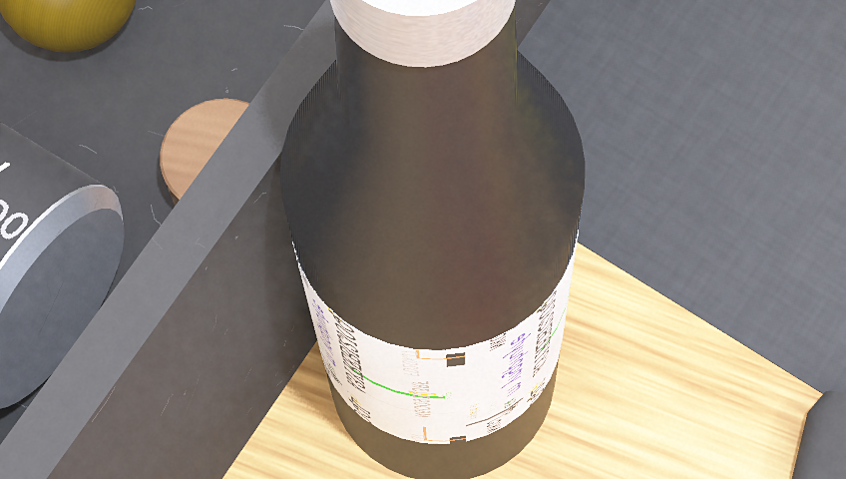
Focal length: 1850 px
Question: distance the point at (757, 60) and the point at (128, 108)
Report lengths in centimeters. Number only.
Answer: 17.7

Question: Tell me if the point at (245, 413) is beyond 20 cm from the camera. Write 1 for yes and 0 for no.
Answer: 1

Question: I'd like to know the distance between the point at (301, 311) and the bottle at (435, 232). Report lengths in centimeters. Number only.
Answer: 13.7

Question: What's the z-distance of the bottle at (435, 232) from the camera? Report lengths in centimeters. Number only.
Answer: 33.5

Question: how far away is the point at (128, 108) from the camera in this shot
Report lengths in centimeters. Number only.
Answer: 51.8

Question: Distance from the point at (245, 413) to the point at (192, 138)? Report lengths in centimeters. Number only.
Answer: 7.6

Question: Tell me how far into the scene the point at (757, 60) sits, measured from the camera. Report lengths in centimeters. Number only.
Answer: 52.2

